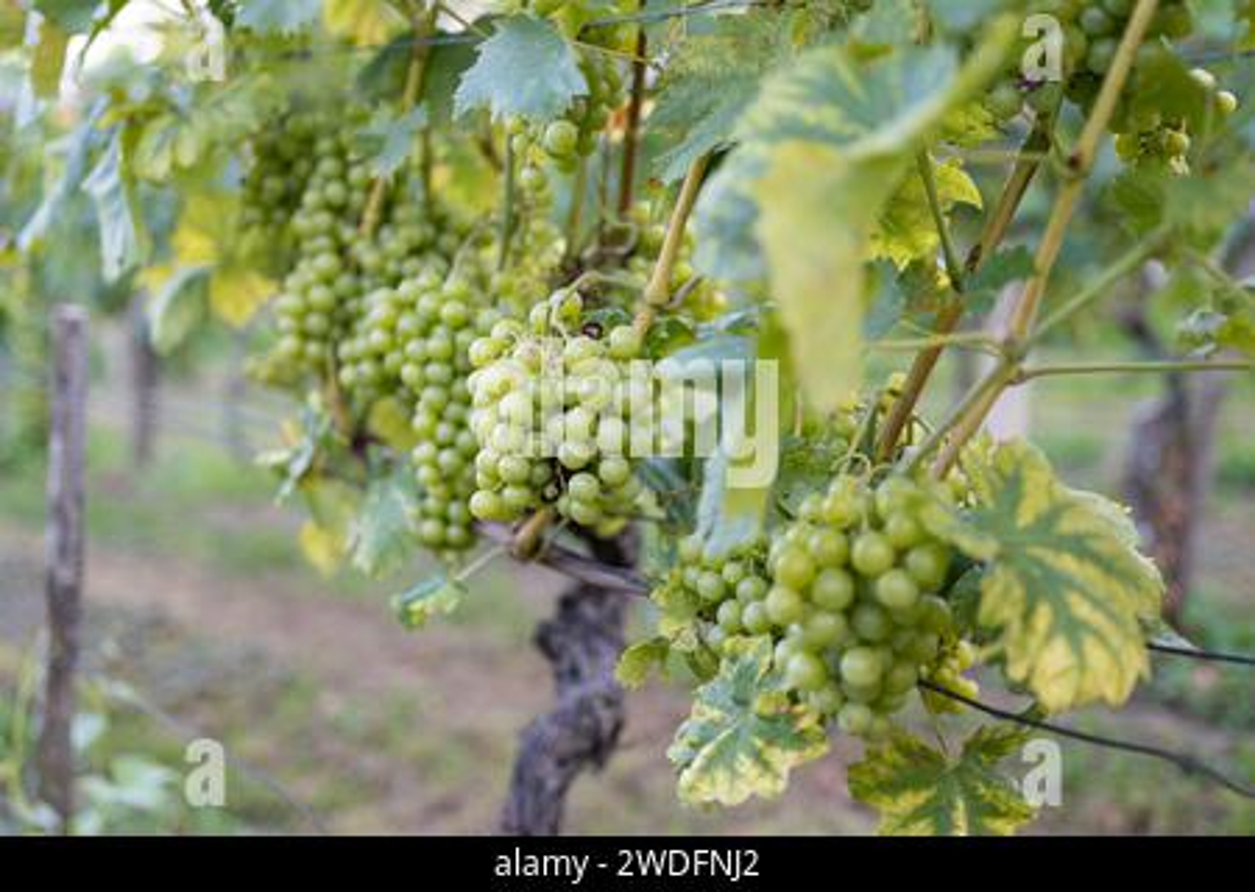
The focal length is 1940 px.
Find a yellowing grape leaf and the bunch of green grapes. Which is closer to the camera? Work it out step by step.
Yellowing grape leaf: pixel (835, 185), depth ≈ 75.2 cm
Bunch of green grapes: pixel (843, 586), depth ≈ 89.6 cm
Comparison: 75.2 < 89.6
Closer to the camera: yellowing grape leaf
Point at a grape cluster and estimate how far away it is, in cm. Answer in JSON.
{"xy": [428, 386], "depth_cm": 129.4}
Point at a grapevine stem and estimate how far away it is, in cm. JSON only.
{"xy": [971, 266], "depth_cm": 97.9}
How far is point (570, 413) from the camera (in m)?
1.015
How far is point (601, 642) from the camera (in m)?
1.634
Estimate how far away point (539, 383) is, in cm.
102.2
